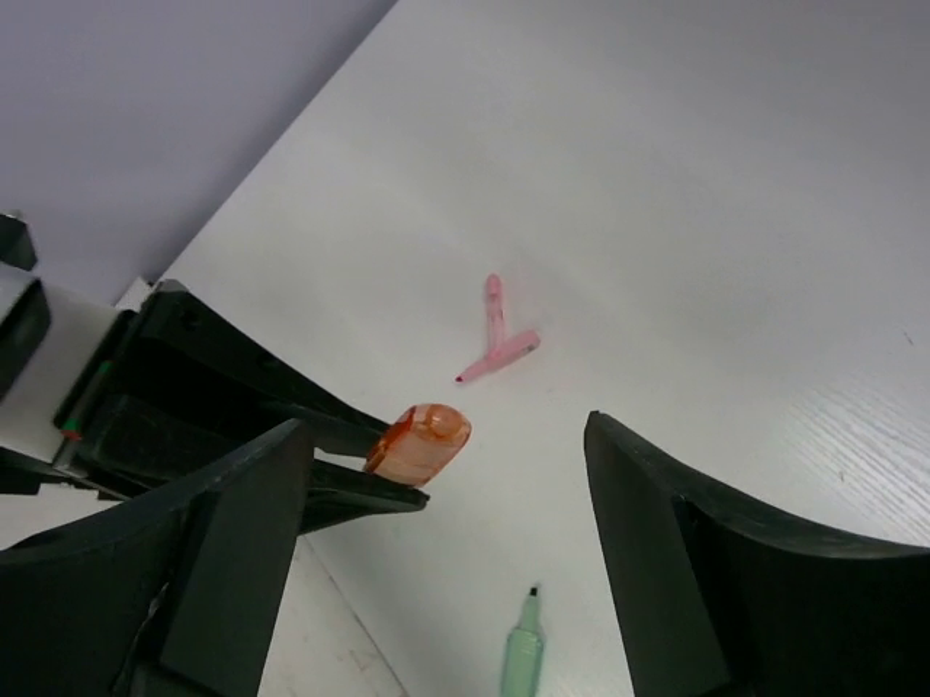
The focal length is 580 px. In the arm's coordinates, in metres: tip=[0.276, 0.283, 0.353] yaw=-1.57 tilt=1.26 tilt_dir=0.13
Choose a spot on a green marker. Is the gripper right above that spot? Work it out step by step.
Green marker: at (525, 642)
Going straight down, the gripper lands at: (627, 518)
Error right in the picture ≈ -0.082 m
Error up in the picture ≈ -0.086 m
Picture right, in the arm's axes = (cos(yaw), sin(yaw)) = (cos(-1.57), sin(-1.57)) = (0.001, -1.000)
Picture up, in the arm's axes = (-sin(yaw), cos(yaw)) = (1.000, 0.001)
Move = error right × picture right + error up × picture up = -0.082 × (0.001, -1.000) + (-0.086) × (1.000, 0.001) = (-0.086, 0.082) m
Target = tip + move = (0.276, 0.283) + (-0.086, 0.082) = (0.190, 0.365) m
Distance to move = √((-0.086)² + 0.082²) = 0.119 m
Lined up (within 0.02 m)? 0.119 ≥ 0.02, so no
